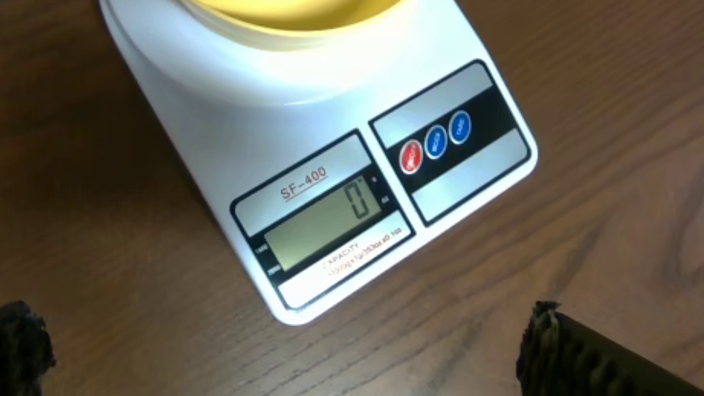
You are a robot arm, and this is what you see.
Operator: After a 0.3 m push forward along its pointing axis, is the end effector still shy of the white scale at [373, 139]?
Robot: No
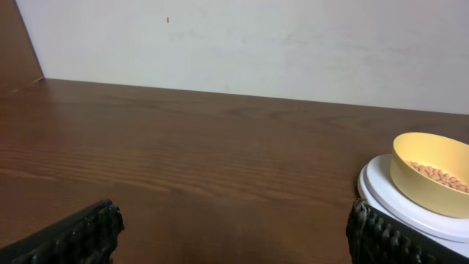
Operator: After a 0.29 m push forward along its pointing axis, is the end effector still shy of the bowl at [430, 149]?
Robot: No
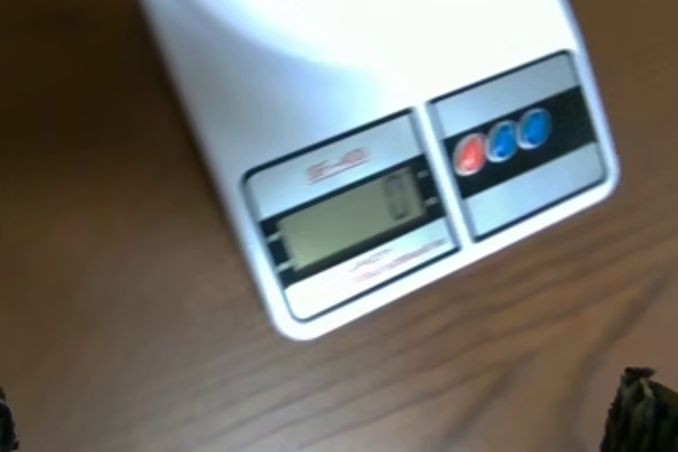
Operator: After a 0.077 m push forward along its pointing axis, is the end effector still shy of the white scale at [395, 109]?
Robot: Yes
